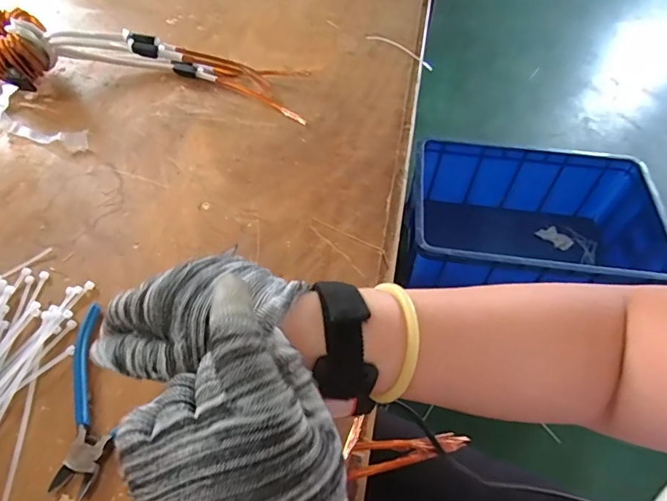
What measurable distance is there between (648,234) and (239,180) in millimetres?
1220

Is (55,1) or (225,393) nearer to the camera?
(225,393)

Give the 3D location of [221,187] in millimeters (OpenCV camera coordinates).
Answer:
(-122, -68, 500)

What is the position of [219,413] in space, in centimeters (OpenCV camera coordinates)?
(-4.4, 6.3, 17.7)

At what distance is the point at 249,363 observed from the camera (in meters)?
0.18

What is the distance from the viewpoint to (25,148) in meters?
0.53

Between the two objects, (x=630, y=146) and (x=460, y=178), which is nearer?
(x=460, y=178)

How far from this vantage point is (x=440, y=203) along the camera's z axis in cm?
144.5

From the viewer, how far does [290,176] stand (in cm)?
51.6

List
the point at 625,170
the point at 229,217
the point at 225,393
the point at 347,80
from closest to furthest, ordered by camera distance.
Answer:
the point at 225,393
the point at 229,217
the point at 347,80
the point at 625,170

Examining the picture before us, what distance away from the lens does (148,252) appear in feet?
1.46

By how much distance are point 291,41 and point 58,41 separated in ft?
1.01

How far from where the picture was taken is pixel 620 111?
179.3 cm

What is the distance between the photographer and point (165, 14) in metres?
0.73

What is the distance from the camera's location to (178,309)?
0.24 metres

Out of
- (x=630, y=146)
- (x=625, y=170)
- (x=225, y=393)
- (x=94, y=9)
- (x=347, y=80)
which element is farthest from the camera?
(x=630, y=146)

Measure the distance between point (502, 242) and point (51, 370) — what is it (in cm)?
126.8

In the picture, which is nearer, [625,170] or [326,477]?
[326,477]

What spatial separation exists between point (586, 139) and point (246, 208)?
1.61m

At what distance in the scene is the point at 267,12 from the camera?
2.388ft

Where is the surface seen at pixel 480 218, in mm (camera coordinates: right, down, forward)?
(439, -95, 1428)

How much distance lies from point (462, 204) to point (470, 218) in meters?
0.05

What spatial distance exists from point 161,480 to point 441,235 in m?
1.30
